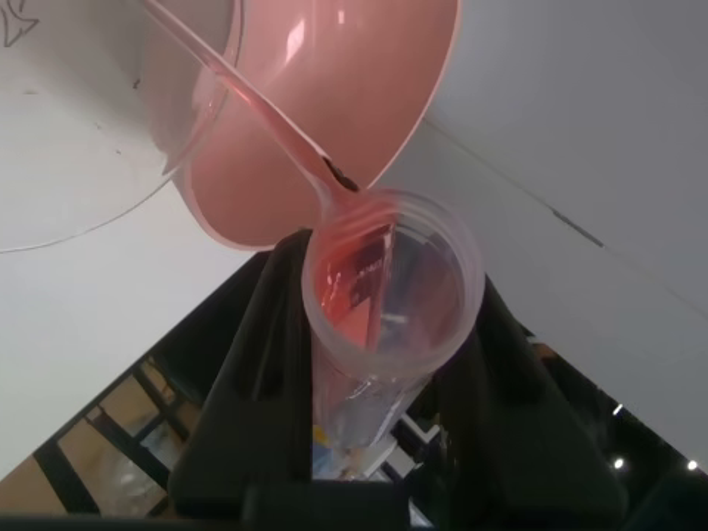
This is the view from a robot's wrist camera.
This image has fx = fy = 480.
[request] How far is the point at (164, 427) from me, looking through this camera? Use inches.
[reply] approximately 54.9 in
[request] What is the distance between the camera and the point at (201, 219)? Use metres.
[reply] approximately 0.181 m
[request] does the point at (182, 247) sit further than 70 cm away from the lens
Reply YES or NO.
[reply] NO
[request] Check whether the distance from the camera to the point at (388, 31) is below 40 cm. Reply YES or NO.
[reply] YES
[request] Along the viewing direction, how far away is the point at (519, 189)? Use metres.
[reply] approximately 0.396 m
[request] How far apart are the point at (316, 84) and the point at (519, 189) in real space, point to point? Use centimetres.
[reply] approximately 20.9 cm
